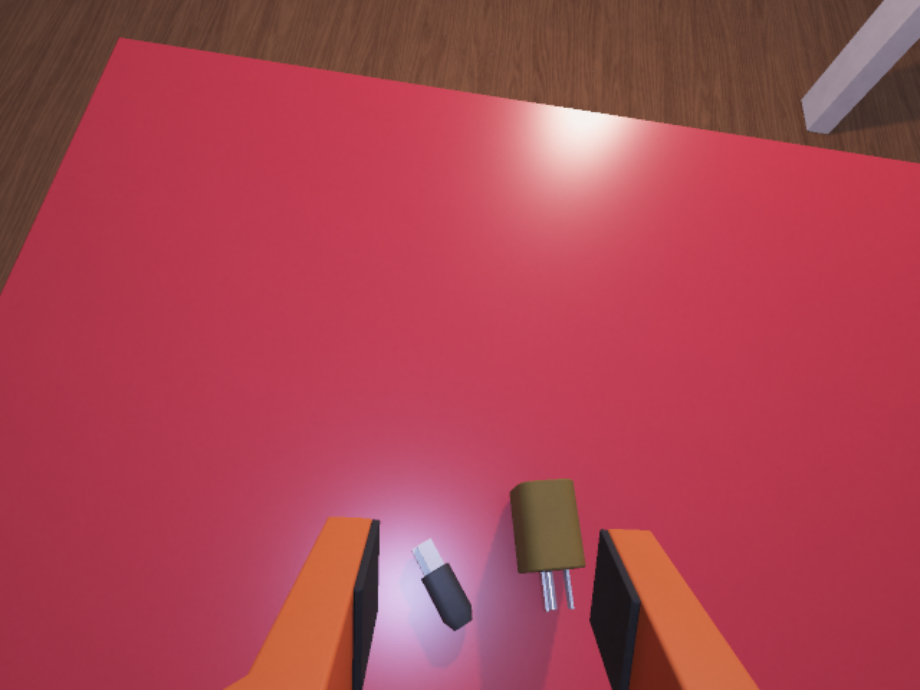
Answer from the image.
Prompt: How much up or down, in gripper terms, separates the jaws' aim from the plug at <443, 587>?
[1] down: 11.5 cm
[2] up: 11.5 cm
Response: 1

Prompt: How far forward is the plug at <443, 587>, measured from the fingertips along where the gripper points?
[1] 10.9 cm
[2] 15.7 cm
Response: 2

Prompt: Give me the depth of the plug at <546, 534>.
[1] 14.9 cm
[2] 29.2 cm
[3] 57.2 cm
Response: 2

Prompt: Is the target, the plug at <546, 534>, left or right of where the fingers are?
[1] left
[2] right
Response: 2

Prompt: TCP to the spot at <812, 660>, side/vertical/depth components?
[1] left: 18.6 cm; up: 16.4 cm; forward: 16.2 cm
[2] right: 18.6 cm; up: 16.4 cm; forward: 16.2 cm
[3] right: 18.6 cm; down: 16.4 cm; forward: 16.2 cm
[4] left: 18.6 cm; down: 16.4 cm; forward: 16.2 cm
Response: 3

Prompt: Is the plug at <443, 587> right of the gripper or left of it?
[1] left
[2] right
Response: 1

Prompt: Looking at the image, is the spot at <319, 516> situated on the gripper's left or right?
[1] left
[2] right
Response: 1

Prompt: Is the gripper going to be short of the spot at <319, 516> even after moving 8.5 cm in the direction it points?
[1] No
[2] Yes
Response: 2

